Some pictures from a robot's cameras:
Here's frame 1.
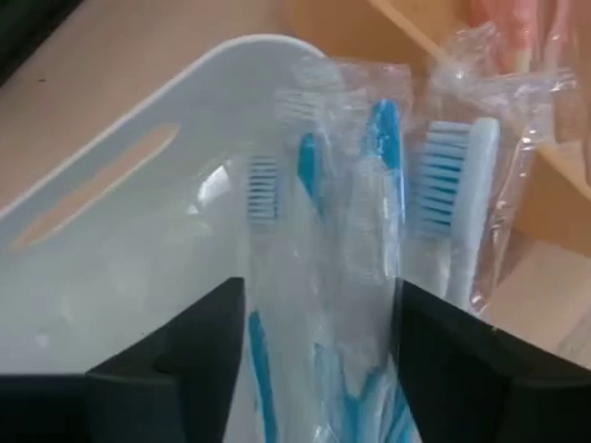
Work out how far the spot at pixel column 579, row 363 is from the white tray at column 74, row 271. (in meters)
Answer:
About 0.241 m
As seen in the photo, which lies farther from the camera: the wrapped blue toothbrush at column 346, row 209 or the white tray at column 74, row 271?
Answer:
The white tray
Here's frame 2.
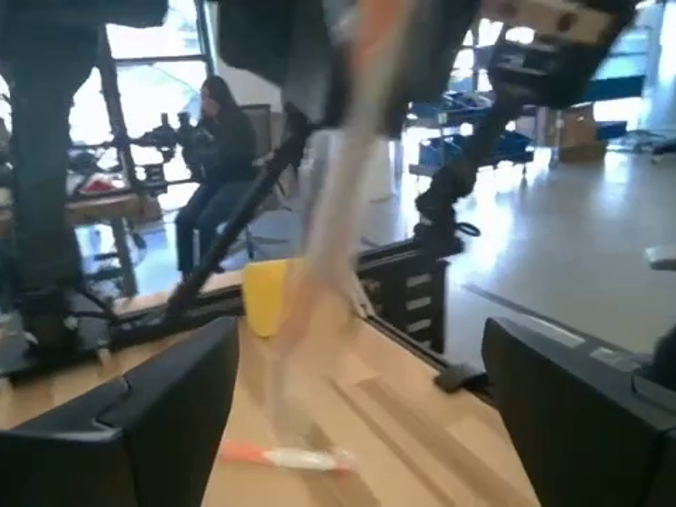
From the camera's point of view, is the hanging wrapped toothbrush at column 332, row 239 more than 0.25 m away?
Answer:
No
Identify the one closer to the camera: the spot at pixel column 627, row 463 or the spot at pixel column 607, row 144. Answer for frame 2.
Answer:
The spot at pixel column 627, row 463
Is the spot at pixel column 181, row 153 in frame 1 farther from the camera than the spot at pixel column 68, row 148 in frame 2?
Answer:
No
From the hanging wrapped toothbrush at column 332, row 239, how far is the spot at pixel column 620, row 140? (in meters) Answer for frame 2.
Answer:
About 6.308 m
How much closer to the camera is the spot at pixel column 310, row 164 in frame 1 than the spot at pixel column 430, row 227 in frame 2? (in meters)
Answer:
0.687 m
